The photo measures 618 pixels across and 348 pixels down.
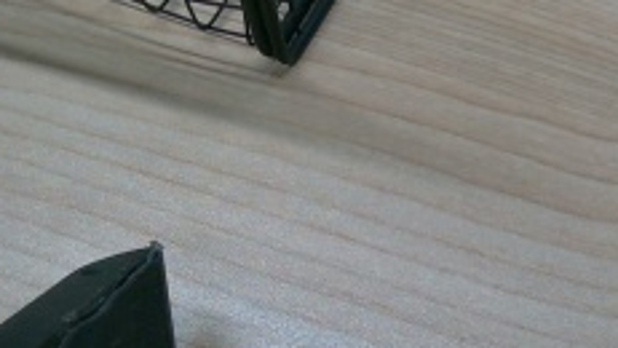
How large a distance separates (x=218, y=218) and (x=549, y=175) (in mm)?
64

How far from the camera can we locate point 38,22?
0.15m

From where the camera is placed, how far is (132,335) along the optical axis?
0.07 meters

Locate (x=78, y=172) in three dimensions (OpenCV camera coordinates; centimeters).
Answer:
(-4.5, 0.0, 12.4)

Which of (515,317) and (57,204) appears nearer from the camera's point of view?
(515,317)

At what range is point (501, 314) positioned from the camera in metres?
0.10

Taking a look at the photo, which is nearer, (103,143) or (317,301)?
(317,301)

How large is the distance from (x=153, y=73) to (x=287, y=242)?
0.171 feet

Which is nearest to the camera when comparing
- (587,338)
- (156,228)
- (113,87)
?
(587,338)

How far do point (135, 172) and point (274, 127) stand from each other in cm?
2.9

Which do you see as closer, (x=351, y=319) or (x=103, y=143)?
(x=351, y=319)

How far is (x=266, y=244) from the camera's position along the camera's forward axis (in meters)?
0.11

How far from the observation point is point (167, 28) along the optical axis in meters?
0.14

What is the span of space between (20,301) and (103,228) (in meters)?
0.02

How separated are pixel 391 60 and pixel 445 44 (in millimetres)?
13

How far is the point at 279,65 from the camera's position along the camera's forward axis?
0.13 meters

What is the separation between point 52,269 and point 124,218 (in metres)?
0.01

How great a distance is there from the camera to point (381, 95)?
12.4 centimetres

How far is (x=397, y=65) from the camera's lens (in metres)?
0.13

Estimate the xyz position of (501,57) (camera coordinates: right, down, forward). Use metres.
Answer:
(0.042, -0.026, 0.125)

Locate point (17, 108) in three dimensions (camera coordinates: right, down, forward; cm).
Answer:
(-6.0, -1.3, 13.5)

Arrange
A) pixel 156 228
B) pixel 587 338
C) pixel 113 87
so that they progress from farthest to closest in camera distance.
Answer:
pixel 113 87, pixel 156 228, pixel 587 338

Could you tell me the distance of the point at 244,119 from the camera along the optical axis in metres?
0.13
